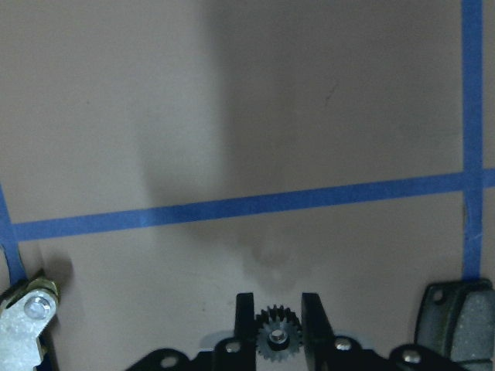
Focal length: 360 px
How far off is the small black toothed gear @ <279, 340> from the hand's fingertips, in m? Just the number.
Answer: 0.010
